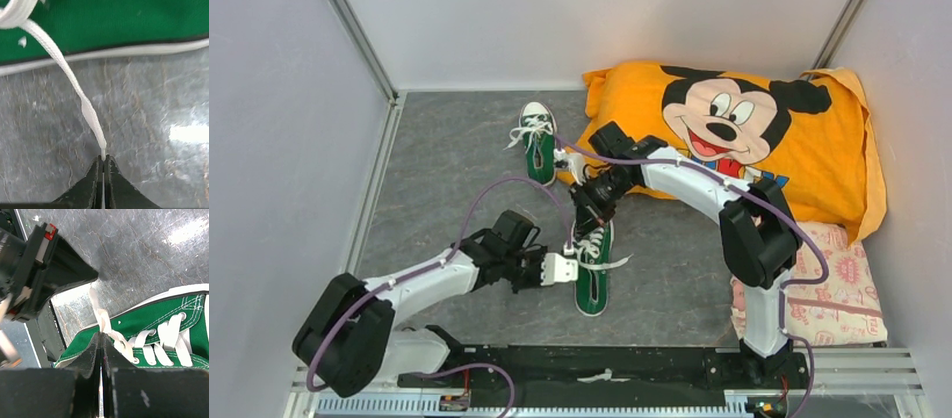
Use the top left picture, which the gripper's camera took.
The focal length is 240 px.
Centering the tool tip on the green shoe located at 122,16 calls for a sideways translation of 8 millimetres to the right.
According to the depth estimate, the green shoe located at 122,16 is 101 millimetres from the camera.
